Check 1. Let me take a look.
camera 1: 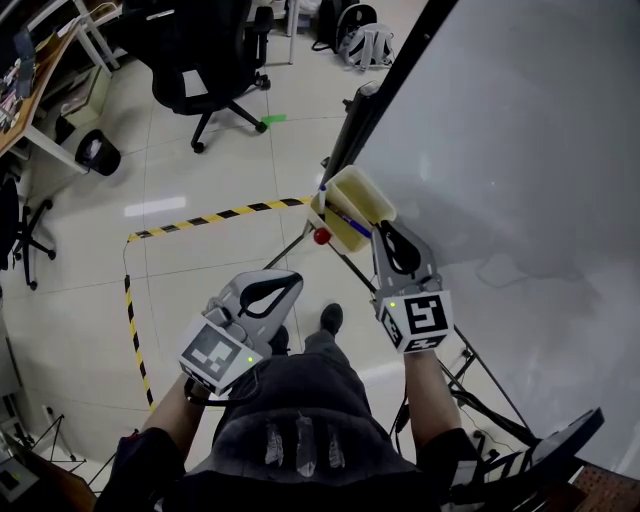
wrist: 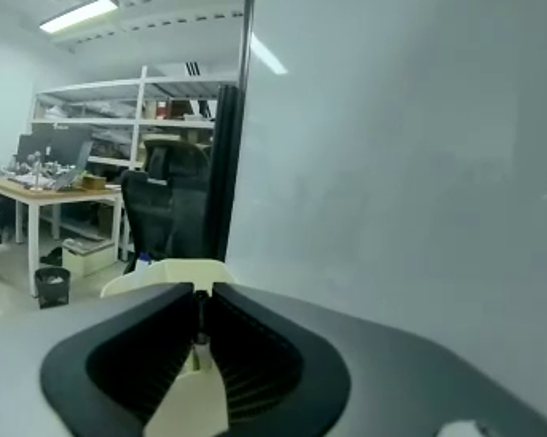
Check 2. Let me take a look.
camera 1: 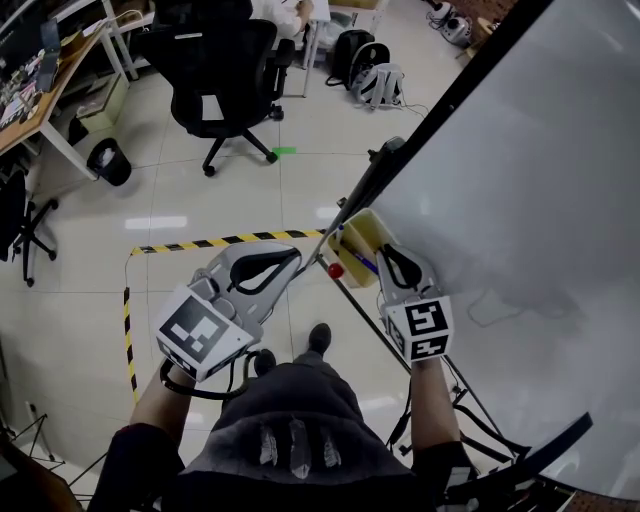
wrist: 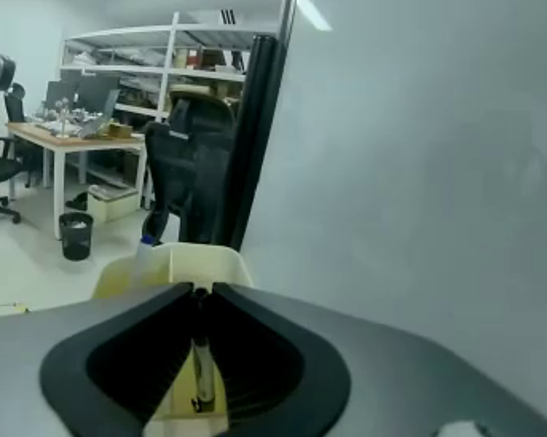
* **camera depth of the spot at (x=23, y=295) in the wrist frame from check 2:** 855 mm
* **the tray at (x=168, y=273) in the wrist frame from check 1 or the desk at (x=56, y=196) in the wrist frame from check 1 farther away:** the desk
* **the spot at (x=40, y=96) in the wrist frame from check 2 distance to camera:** 1748 mm
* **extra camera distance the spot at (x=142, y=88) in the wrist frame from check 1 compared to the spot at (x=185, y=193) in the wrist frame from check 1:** 926 mm
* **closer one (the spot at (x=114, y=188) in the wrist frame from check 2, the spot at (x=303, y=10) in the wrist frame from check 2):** the spot at (x=303, y=10) in the wrist frame from check 2
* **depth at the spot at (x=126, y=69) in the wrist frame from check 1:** 2461 mm
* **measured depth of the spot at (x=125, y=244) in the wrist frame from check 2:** 1605 mm
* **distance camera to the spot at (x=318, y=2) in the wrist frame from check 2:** 119 mm
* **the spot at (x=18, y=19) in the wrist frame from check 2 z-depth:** 1012 mm
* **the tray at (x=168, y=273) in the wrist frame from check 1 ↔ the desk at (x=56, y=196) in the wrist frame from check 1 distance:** 1695 mm
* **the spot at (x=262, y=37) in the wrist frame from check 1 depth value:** 184 mm
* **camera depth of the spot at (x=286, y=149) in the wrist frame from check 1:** 176 mm
